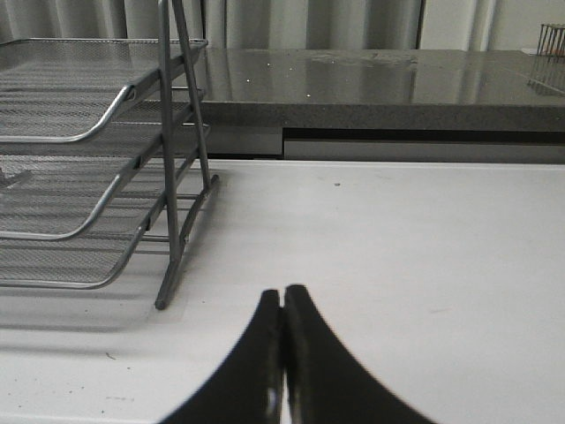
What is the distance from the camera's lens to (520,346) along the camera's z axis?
0.348 metres

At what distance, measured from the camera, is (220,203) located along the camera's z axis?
1.855ft

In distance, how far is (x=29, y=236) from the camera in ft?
1.013

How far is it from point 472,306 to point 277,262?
0.186 meters

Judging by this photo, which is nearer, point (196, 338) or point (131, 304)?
point (196, 338)

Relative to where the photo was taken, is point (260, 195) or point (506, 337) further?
point (260, 195)

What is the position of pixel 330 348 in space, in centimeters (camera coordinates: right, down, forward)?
(1.0, 2.7, 8.2)

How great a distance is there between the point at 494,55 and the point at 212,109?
76.4 cm

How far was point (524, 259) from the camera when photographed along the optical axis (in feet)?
1.494

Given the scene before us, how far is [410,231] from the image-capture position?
19.84 inches

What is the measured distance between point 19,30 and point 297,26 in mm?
752

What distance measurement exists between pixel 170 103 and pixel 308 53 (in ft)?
2.510

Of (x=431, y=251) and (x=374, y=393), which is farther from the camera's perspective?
(x=431, y=251)

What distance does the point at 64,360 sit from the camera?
33.5 centimetres

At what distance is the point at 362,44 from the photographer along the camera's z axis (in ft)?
3.738

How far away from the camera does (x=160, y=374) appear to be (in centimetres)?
32.4

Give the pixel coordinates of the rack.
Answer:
(107, 168)

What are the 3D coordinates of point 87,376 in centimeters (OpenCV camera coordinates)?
(-14.1, 12.8, 32.2)
